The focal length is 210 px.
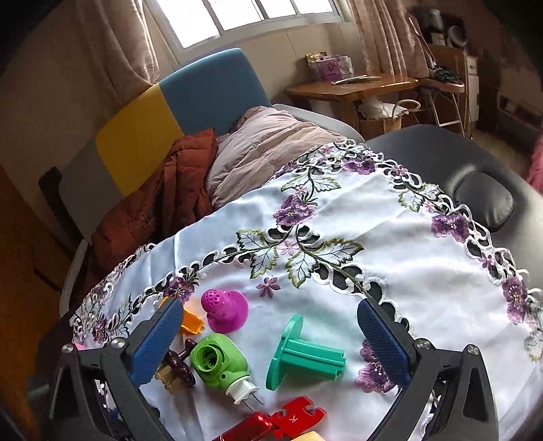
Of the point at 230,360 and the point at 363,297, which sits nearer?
the point at 230,360

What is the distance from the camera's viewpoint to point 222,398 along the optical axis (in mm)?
166

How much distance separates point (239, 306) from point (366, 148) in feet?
1.184

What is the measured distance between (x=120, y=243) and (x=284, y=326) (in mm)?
585

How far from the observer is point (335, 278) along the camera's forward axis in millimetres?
219

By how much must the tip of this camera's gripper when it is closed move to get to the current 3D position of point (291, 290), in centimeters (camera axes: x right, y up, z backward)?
(2.3, -2.3, -9.8)

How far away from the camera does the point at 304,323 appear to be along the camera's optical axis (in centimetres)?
19.9

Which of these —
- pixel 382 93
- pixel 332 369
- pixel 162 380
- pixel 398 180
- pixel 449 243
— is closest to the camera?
pixel 332 369

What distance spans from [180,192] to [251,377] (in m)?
0.508

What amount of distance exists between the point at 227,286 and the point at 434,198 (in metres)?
0.318

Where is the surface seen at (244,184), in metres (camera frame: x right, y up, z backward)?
(-0.058, 0.121, -0.462)

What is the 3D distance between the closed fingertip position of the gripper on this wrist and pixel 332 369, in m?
0.081

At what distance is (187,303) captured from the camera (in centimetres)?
26.5

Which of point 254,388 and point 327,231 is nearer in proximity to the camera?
point 254,388

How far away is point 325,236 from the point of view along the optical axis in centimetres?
25.8

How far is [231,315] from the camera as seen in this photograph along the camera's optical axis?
22.1cm

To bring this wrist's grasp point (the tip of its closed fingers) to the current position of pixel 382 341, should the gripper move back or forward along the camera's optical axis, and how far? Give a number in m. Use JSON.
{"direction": "back", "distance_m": 0.053}

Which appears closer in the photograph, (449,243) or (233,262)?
(449,243)

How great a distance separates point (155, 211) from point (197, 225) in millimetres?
286

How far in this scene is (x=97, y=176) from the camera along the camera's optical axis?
66.5 centimetres

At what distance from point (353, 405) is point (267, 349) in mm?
104

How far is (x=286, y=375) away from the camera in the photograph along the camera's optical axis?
16.8cm

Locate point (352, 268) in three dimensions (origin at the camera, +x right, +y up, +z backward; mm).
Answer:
(92, -35, -220)

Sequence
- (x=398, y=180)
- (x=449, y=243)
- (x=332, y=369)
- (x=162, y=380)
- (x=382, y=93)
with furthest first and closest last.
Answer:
(x=382, y=93) → (x=398, y=180) → (x=449, y=243) → (x=162, y=380) → (x=332, y=369)

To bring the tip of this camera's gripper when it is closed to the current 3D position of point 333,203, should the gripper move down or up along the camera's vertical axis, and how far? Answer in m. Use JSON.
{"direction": "up", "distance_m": 0.085}

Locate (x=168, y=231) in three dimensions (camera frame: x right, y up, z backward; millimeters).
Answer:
(-299, 18, -566)

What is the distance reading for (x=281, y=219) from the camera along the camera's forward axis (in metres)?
0.307
